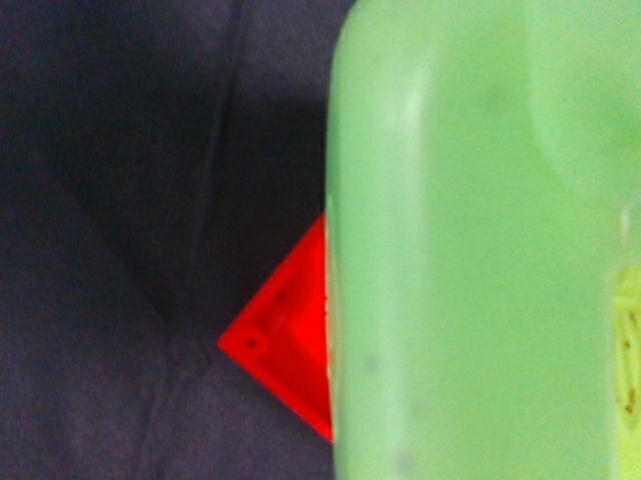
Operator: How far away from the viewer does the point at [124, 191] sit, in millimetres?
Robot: 253
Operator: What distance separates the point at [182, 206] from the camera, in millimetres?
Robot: 252
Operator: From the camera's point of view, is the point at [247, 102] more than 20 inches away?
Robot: no
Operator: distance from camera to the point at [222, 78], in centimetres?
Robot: 25.2
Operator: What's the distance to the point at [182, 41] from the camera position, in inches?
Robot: 9.9
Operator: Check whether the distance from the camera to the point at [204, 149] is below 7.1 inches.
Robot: no
